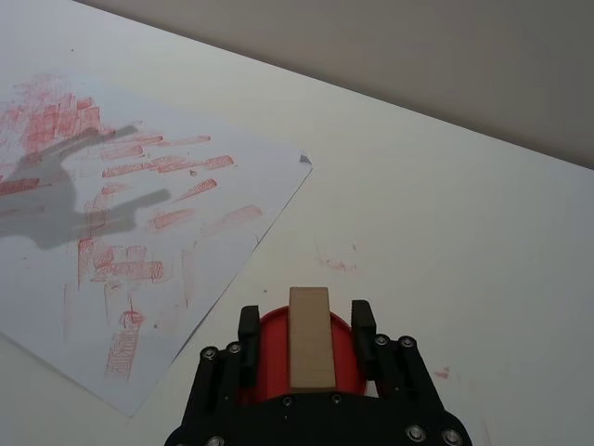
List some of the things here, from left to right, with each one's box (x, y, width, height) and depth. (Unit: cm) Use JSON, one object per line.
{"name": "white paper sheet", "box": [0, 75, 311, 340], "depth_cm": 24.8}
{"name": "wooden block", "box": [289, 287, 47, 105], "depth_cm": 13.6}

